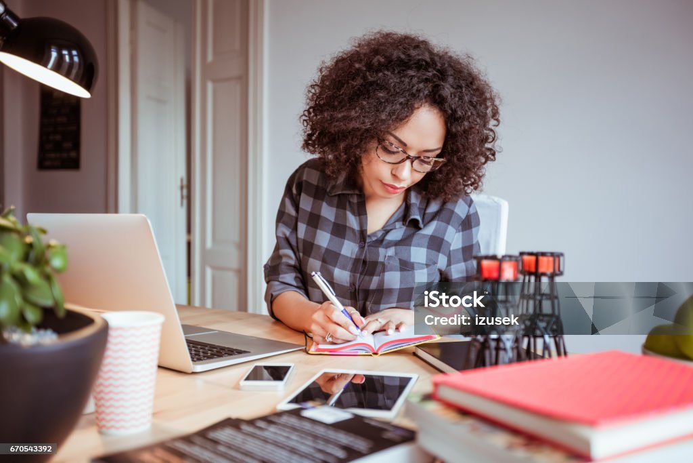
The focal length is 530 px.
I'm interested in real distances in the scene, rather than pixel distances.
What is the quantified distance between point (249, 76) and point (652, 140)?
2109 mm

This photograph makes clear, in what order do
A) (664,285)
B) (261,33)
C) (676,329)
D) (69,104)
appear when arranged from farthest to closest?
(69,104) > (261,33) > (664,285) > (676,329)

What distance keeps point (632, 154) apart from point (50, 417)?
2.35 meters

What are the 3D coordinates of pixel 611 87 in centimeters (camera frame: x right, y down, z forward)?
(113, -61, 226)

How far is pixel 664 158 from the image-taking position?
2176 millimetres

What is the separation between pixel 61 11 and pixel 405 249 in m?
3.68

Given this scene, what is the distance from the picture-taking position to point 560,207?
2.37 metres

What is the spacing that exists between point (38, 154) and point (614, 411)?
4516 millimetres

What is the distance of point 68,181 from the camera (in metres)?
3.91

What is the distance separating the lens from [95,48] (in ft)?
11.9

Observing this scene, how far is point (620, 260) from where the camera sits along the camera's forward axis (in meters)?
2.27

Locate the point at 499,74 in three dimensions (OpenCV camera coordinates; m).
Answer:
(0.71, -0.73, 2.47)

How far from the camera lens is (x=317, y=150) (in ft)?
5.29

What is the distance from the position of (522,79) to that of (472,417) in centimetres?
225

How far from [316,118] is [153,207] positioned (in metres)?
2.65

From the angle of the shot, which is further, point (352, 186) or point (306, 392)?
point (352, 186)

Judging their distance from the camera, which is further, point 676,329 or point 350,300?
point 350,300

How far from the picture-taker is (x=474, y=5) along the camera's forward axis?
2.52m

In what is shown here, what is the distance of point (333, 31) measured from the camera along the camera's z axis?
9.50 feet

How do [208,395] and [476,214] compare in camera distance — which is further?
[476,214]

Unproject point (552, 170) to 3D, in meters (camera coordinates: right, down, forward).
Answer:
(0.92, -0.27, 2.38)

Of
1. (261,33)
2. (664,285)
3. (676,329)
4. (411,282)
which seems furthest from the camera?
(261,33)

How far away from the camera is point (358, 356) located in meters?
0.97
